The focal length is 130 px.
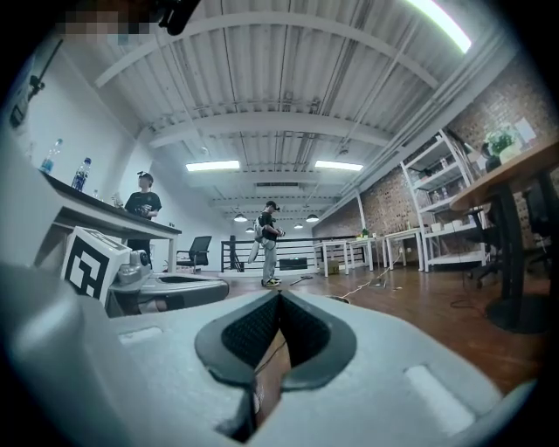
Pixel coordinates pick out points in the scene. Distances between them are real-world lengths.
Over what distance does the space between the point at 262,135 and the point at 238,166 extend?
2.780ft

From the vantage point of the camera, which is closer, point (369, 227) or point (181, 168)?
point (181, 168)

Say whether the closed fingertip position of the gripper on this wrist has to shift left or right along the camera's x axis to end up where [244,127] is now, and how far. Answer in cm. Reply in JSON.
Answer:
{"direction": "left", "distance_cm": 61.0}

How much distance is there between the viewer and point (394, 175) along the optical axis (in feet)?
8.463

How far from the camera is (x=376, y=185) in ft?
10.767

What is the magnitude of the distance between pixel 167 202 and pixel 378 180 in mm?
5682

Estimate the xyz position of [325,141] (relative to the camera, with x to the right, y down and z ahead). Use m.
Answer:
(1.052, -1.925, 2.697)

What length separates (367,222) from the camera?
3763mm

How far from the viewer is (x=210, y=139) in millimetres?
2365

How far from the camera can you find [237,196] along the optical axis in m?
5.195

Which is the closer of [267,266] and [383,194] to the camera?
[267,266]

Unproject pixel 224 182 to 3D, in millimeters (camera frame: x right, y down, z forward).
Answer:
(-1623, -1206, 3590)

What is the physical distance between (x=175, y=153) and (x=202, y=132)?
1333 mm

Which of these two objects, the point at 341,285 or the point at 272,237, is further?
the point at 272,237

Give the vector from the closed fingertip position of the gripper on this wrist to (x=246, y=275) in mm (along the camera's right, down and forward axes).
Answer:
(-886, 1315, 3199)

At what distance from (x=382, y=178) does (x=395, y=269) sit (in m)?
2.409

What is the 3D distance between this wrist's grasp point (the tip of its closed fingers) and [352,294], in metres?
1.691

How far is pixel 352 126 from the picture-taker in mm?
2048

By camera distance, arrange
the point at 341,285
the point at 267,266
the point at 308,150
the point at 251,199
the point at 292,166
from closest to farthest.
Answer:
the point at 341,285 < the point at 267,266 < the point at 308,150 < the point at 292,166 < the point at 251,199

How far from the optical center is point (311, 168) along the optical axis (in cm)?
371.2

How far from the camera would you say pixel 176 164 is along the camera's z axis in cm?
284.3

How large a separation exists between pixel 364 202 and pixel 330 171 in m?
1.500

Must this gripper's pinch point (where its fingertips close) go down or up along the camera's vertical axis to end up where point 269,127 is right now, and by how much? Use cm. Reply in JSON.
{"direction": "up", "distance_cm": 172.5}

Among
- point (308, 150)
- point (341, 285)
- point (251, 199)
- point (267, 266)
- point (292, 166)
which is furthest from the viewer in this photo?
point (251, 199)

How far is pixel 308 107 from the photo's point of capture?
1892mm

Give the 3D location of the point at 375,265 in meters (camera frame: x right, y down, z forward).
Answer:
(2.616, 1.156, 3.084)

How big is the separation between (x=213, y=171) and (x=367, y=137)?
3964 millimetres
